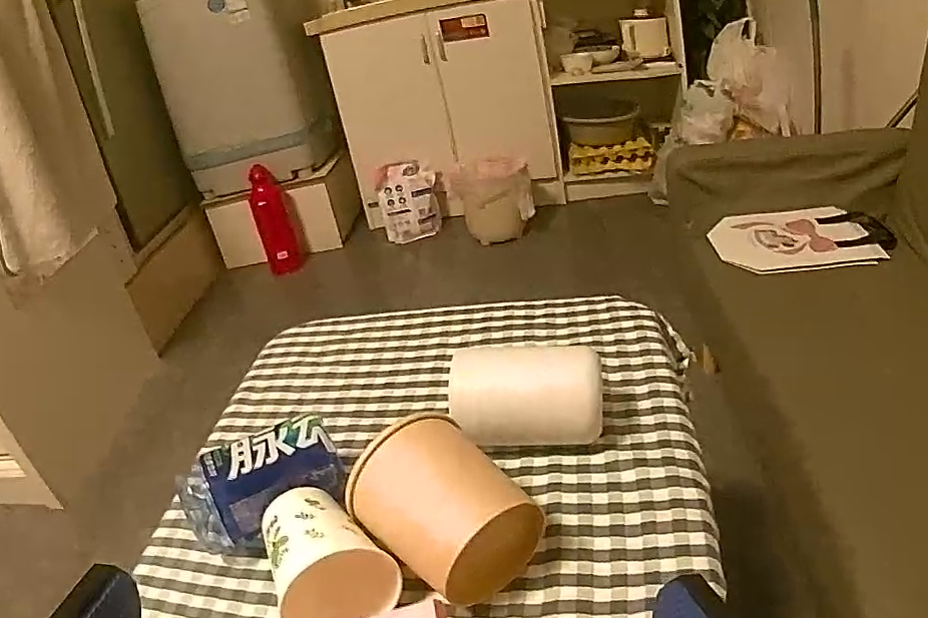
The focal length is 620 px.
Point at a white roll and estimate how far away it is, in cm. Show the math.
Location: (525, 396)
Opposite edges: (448, 397), (602, 397)
Size in pixels = 602 - 448 = 154 px
Physical size ≈ 10.3 cm
Depth = focal length * physical size / size in pixels = 620 * 10.3 / 154 = 41.5 cm
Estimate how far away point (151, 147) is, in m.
1.84
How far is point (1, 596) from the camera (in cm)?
110.8
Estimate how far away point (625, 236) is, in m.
1.77
